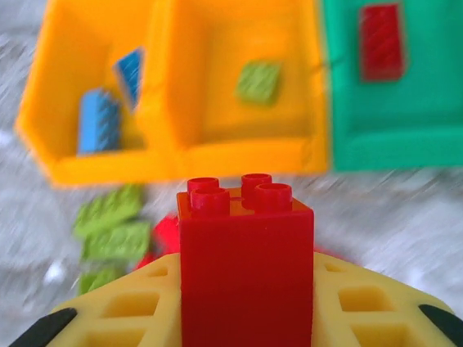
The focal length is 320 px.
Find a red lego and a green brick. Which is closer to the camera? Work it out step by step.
Red lego: at (245, 273), depth ≈ 6.8 cm
Green brick: at (259, 82), depth ≈ 27.4 cm
Comparison: 6.8 < 27.4
Closer to the camera: red lego
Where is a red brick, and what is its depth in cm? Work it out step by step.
Pixel: (381, 41)
Edges: (378, 4), (383, 81)
Apparent size = √((383 − 378)² + (81 − 4)²) = 77 px
True size ≈ 6.5 cm
Depth = focal length × true size / apparent size = 320 × 6.5 / 77 = 27.0 cm
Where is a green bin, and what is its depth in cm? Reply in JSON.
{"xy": [438, 142], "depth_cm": 20.4}
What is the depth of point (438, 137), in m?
0.202
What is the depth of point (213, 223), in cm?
6.6
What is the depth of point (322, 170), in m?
0.229
